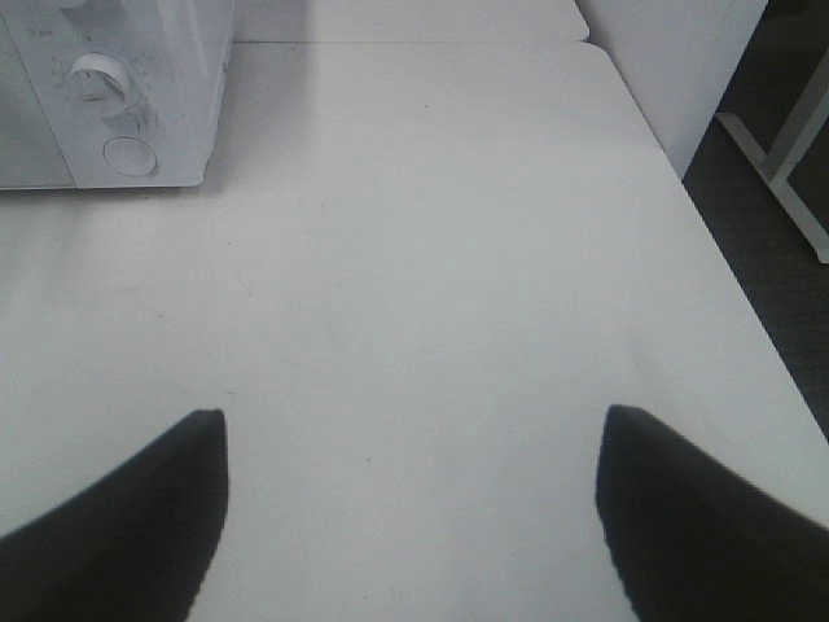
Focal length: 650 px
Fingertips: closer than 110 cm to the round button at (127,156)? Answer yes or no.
Yes.
